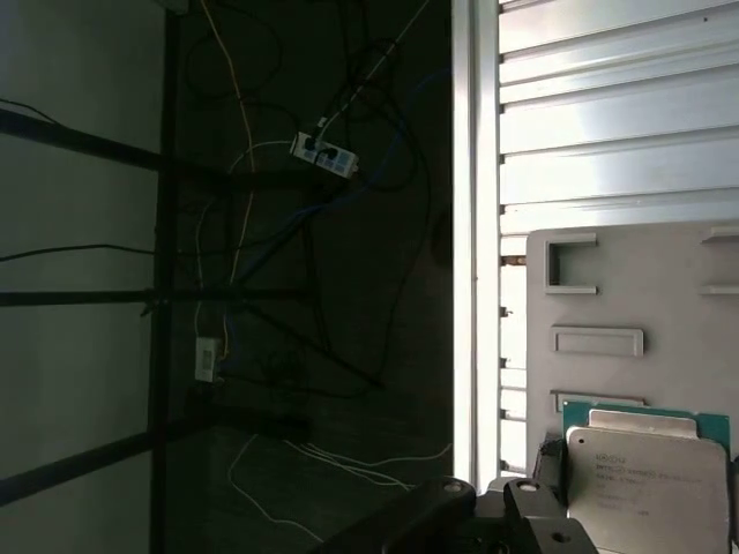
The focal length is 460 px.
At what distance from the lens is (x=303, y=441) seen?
134.7 centimetres

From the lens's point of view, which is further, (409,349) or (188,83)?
(188,83)

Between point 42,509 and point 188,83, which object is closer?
point 42,509

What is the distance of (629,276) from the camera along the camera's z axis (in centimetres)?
29.5

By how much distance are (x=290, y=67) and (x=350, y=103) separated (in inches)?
10.16

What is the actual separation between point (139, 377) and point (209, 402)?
0.847 feet

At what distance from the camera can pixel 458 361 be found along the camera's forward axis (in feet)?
1.105

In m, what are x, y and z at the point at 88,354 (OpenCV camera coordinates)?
(-0.849, 0.210, 1.380)

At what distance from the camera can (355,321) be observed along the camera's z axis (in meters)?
1.272

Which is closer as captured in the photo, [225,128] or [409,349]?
[409,349]

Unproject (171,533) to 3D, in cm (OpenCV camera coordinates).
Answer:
(-67.6, 85.6, 156.3)

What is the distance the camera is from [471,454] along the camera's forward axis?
0.336 m

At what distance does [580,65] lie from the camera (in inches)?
12.32

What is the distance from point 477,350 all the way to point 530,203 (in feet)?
0.371

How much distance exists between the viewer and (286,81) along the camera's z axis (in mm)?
1392

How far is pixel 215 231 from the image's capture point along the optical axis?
1521 millimetres

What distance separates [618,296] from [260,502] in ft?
4.584
